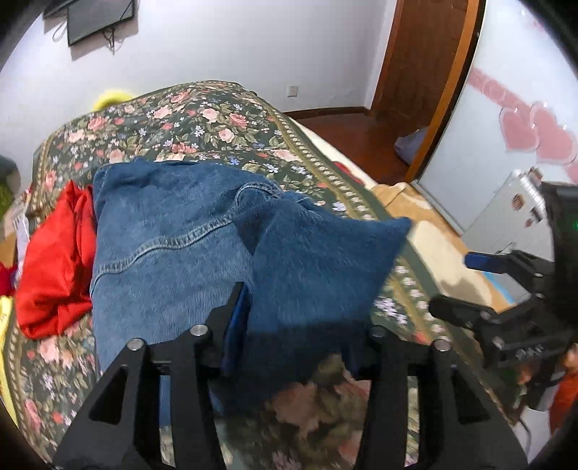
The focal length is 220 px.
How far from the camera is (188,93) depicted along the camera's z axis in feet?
1.577

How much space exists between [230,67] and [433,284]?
4.922ft

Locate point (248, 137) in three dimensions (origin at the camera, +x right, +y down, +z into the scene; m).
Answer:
(-0.091, -0.208, 0.449)

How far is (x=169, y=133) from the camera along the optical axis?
391 millimetres

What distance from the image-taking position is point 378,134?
67.34 inches

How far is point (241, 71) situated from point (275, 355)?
1.554 meters

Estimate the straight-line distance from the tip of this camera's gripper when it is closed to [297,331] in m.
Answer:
0.032

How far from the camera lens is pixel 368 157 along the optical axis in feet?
4.709

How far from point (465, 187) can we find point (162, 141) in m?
1.253

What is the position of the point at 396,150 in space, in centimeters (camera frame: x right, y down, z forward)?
(77.8, -60.6, 141.3)

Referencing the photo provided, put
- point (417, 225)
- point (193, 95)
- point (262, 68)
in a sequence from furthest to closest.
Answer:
point (262, 68) > point (193, 95) > point (417, 225)

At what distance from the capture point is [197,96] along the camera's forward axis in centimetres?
45.4

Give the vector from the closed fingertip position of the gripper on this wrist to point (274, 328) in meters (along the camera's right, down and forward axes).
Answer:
(-0.007, 0.013, -0.027)

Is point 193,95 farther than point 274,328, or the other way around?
point 193,95

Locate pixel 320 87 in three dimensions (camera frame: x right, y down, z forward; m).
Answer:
(0.248, -1.198, 1.533)

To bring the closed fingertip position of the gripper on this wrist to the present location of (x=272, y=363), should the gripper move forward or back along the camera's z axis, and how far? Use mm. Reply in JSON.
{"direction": "back", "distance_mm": 34}

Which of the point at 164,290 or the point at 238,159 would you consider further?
the point at 238,159

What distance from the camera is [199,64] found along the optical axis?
95.9cm

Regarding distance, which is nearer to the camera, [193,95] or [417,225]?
[417,225]

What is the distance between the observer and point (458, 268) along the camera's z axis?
256 millimetres

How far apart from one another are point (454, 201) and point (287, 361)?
124.6 cm

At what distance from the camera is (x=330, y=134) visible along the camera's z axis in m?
1.579

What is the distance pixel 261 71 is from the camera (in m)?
1.208

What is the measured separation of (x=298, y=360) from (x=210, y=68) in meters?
1.491

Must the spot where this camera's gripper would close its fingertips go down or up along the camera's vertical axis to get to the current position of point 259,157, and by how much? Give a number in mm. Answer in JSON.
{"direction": "up", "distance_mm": 166}

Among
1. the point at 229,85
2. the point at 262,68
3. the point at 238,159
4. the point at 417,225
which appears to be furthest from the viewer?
the point at 262,68

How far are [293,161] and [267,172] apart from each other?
0.088m
